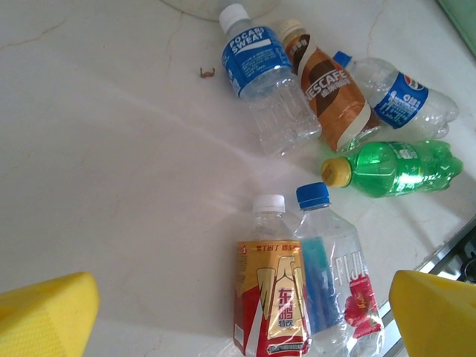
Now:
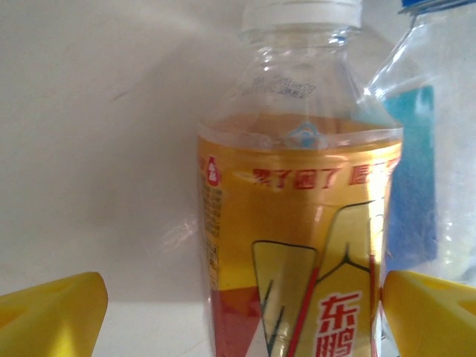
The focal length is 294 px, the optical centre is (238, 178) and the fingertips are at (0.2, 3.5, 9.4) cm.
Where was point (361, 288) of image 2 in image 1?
[292, 287]
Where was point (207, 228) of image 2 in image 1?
[241, 270]
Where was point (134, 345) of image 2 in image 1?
out of view
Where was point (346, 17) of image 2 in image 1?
[280, 210]
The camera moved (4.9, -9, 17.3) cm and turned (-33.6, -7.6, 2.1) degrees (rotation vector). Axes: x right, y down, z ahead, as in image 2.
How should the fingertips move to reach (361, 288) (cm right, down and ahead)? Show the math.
Same point in image 1: (292, 287)
Lens distortion: small
Corrected for the turn = (292, 287) rotated by (33.6, 7.6, -2.1) degrees = (333, 106)
Parallax in y = 106 − 288 = -182 px
Pixels from centre = 106 − 178 = -72 px
Depth = (focal length × move down − pixels from centre × move ahead) / parallax = (294 × (-9) − (-72) × 17.3) / (-182) = (-2646 − (-1245.6)) / (-182) = -1400.4 / (-182) = 7.7 cm
Right of the camera = (x − centre x) × depth / focal length = (361 − 238) × 7.7 / 294 = 3.2 cm
Down from the camera = (y − centre y) × depth / focal length = (288 − 178) × 7.7 / 294 = 2.9 cm
Offset = (right, down, depth) − fingertips = (3.2, 2.9, 7.7) − (0.2, 3.5, 9.4) = (3.0, -0.6, -1.7) cm
Between the fingers? maybe
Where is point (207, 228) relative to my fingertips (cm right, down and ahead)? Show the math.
Same point in image 1: (241, 270)
Lens distortion: small
Corrected for the turn = (241, 270) rotated by (33.6, 7.6, -2.1) degrees = (281, 91)
Parallax in y = 91 − 228 = -137 px
Pixels from centre = 91 − 178 = -87 px
Depth = (focal length × move down − pixels from centre × move ahead) / parallax = (294 × (-9) − (-87) × 17.3) / (-137) = (-2646 − (-1505.1)) / (-137) = -1140.9 / (-137) = 8.3 cm
Right of the camera = (x − centre x) × depth / focal length = (207 − 238) × 8.3 / 294 = -0.9 cm
Down from the camera = (y − centre y) × depth / focal length = (228 − 178) × 8.3 / 294 = 1.4 cm
Offset = (right, down, depth) − fingertips = (-0.9, 1.4, 8.3) − (0.2, 3.5, 9.4) = (-1.1, -2.1, -1.1) cm
Between the fingers? no
